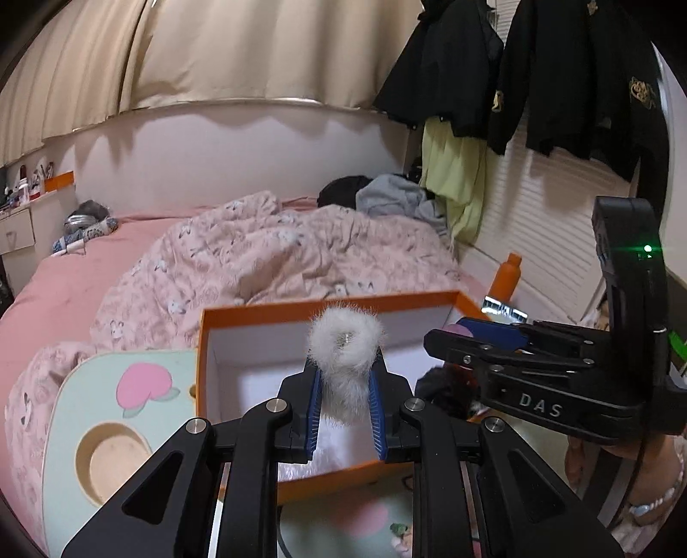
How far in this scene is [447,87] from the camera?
67.3cm

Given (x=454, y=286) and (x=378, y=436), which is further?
(x=454, y=286)

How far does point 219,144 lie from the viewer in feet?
3.346

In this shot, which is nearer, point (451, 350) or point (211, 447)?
point (211, 447)

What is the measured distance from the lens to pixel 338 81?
38.64 inches

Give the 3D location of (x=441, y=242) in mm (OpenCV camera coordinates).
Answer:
(418, -192, 1045)

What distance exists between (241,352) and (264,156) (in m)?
1.195

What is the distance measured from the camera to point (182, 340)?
0.379 meters

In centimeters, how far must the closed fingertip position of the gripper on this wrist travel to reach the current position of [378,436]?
6.1

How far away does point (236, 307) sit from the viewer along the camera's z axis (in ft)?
0.599

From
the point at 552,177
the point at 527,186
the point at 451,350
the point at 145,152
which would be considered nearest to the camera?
the point at 451,350

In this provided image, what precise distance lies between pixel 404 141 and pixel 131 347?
151.4 cm

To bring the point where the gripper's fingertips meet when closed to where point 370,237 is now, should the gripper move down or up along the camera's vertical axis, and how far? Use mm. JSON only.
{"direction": "up", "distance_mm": 218}

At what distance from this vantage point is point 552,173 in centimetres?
58.7

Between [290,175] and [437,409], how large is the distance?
1.330 m

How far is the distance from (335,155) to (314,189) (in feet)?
0.692

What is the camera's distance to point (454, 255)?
1.032 m

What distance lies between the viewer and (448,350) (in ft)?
0.497

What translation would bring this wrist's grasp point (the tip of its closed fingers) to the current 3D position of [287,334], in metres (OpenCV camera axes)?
(-0.044, 0.002, 0.078)

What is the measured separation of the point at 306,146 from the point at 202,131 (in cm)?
52.9

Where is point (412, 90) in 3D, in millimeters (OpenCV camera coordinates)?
(321, -900, 920)

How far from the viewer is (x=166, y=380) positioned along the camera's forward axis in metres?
0.187

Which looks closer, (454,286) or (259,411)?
(259,411)

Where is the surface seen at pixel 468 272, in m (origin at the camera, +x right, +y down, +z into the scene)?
(0.523, -0.065, 1.004)

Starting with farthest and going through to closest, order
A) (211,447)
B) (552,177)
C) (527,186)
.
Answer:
(527,186) → (552,177) → (211,447)

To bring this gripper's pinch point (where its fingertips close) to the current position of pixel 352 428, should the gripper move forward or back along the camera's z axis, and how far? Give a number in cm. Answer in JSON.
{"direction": "forward", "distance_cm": 5.5}

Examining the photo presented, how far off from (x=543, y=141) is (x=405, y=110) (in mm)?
691
